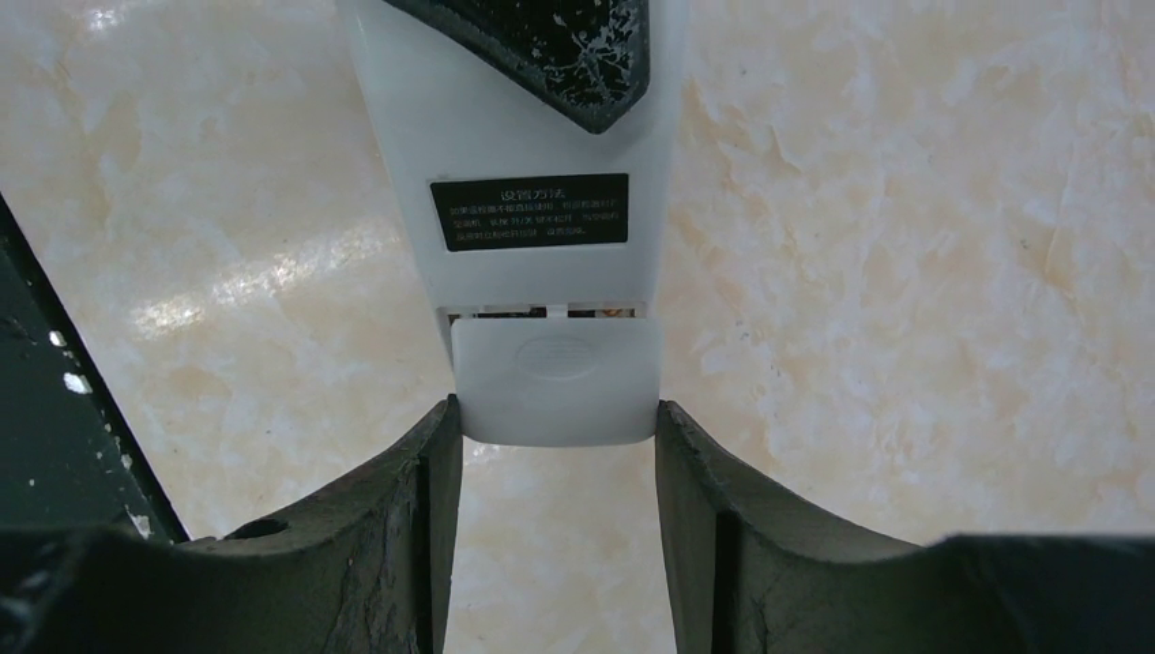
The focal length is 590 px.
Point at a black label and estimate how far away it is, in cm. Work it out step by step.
Pixel: (531, 211)
Opposite edges: (439, 217), (627, 207)
Span in pixels = sqrt((627 - 439)^2 + (217 - 207)^2) = 188 px
Actual span: about 3.6 cm
Depth = focal length * actual span / span in pixels = 590 * 3.6 / 188 = 11.3 cm
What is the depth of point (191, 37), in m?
0.219
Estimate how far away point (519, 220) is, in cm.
11.3
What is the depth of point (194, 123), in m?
0.223
